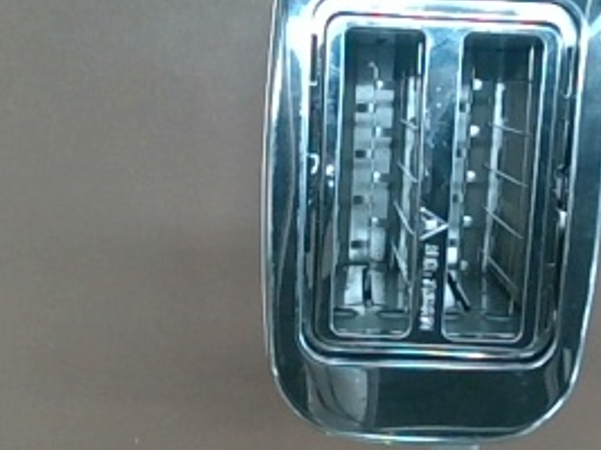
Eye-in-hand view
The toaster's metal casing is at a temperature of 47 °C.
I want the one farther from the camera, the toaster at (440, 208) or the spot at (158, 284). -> The farther one is the spot at (158, 284).
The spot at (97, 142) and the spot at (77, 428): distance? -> About 20 cm.
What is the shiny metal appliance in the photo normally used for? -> Toasting slices of bread
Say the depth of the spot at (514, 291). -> About 43 cm.
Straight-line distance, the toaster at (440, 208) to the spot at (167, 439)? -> Around 30 cm.
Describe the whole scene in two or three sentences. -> A shiny metal toaster is seen from above on the right side of the view, with its two long slots empty and the wires inside visible. It sits on a plain brownish-grey surface, which is otherwise bare on the left.
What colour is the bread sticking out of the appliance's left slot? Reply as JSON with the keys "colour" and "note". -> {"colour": null, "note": "There is no bread sticking out of the left slot; it is empty."}
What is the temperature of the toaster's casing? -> 47 °C
